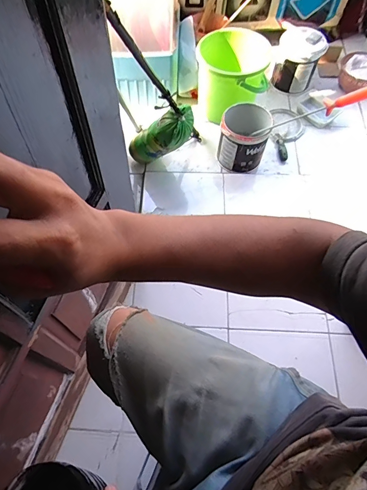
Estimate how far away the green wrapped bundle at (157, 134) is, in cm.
119.3
